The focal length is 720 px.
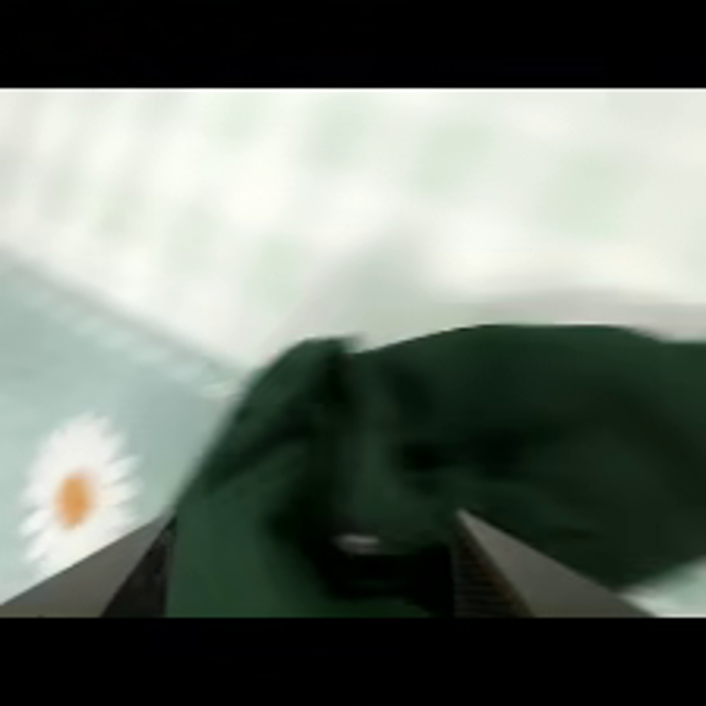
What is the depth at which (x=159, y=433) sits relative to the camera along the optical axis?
0.50 meters

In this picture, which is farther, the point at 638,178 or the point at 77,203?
the point at 77,203

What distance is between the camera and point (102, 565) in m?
0.15

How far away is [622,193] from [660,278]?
4.3cm

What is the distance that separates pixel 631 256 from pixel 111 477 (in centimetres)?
36.8

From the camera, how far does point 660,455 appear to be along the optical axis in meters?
0.31

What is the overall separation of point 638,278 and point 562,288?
0.03m

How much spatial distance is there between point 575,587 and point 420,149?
297 mm

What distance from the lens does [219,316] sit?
469mm

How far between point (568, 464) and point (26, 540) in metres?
0.42

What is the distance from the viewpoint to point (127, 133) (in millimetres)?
529

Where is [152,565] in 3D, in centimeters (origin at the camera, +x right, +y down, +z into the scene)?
(-3.7, 4.1, 17.2)

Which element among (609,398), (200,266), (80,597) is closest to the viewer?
(80,597)

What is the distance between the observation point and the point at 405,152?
1.287 feet

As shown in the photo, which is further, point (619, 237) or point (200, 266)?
point (200, 266)

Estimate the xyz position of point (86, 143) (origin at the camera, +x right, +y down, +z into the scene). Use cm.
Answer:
(-16.9, -19.1, 55.5)

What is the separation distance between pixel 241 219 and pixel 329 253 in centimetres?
7.6

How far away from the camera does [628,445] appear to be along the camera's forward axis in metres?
0.32

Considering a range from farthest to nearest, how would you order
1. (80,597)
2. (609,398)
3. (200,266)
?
(200,266) → (609,398) → (80,597)

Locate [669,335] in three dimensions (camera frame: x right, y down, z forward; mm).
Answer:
(157, -24, 313)

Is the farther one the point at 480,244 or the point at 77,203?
the point at 77,203

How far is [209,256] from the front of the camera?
1.565 ft

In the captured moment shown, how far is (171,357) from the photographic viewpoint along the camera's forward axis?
494mm
